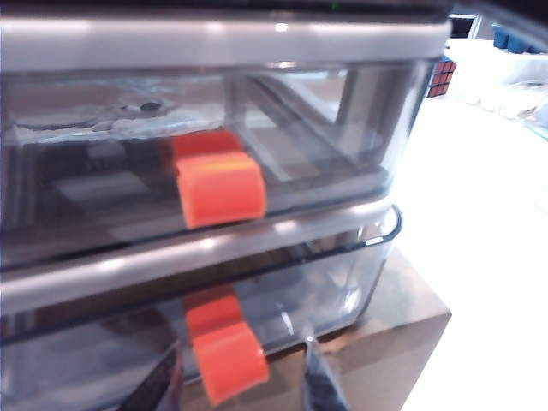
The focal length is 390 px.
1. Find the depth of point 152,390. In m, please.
0.080 m.
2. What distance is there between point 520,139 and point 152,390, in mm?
634 mm.
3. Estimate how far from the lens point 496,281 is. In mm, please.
315 mm.
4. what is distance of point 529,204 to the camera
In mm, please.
423 mm.
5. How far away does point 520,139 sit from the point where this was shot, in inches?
22.5 in.
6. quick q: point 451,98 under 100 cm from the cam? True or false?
True.
